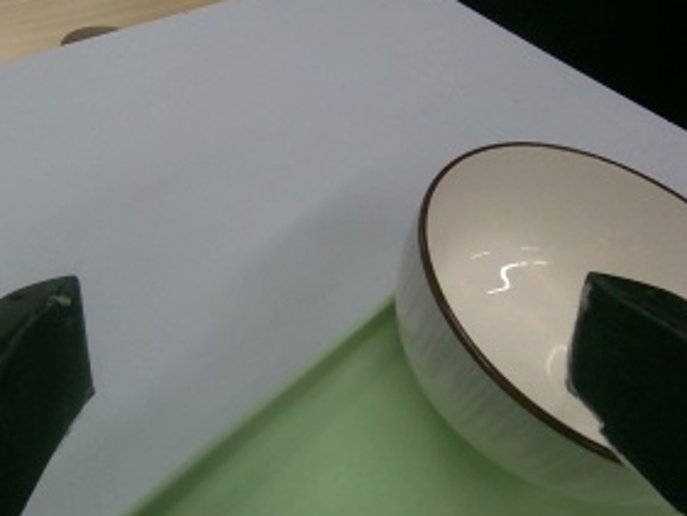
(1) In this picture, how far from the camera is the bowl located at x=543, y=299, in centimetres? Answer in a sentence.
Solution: The camera is separated from the bowl located at x=543, y=299 by 20.7 cm.
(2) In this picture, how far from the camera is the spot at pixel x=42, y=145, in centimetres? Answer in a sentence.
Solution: The camera is separated from the spot at pixel x=42, y=145 by 21.4 cm.
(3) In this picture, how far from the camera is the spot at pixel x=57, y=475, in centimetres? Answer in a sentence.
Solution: The camera is separated from the spot at pixel x=57, y=475 by 14.3 cm.
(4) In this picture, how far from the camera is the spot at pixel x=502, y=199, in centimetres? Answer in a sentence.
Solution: The camera is separated from the spot at pixel x=502, y=199 by 19.7 cm.
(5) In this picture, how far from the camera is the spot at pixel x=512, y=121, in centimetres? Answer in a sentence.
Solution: The camera is separated from the spot at pixel x=512, y=121 by 32.2 cm.
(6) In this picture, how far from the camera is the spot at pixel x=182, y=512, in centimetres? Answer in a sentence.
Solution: The camera is separated from the spot at pixel x=182, y=512 by 14.3 cm.
